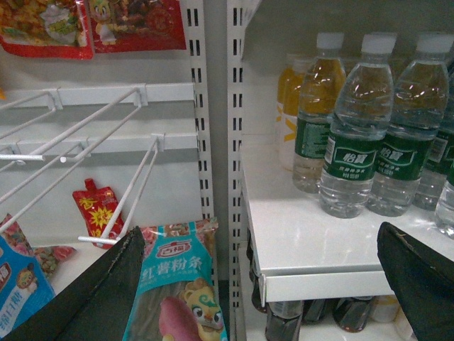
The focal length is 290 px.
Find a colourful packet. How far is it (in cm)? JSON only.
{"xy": [125, 25], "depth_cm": 43.1}
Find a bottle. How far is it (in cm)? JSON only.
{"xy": [360, 120], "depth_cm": 32.4}
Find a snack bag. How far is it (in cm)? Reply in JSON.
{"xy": [175, 307], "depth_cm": 48.8}
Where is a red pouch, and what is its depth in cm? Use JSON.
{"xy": [96, 202], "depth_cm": 63.3}
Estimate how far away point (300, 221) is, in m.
0.389
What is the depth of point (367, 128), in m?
0.325
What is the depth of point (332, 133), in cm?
35.0
